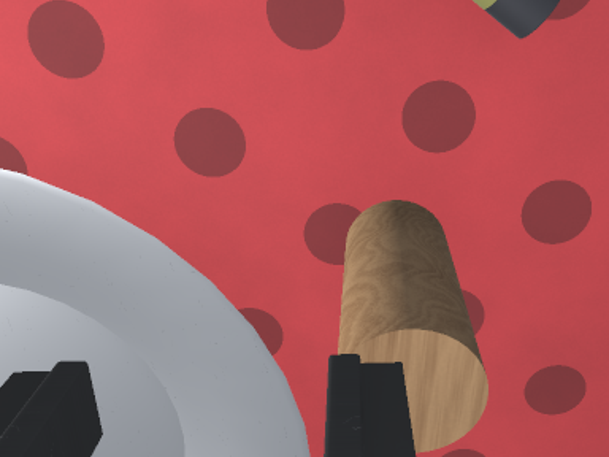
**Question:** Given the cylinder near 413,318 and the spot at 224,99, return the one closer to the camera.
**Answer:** the cylinder near 413,318

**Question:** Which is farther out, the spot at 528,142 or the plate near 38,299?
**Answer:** the plate near 38,299

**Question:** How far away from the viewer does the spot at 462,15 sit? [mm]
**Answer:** around 175 mm

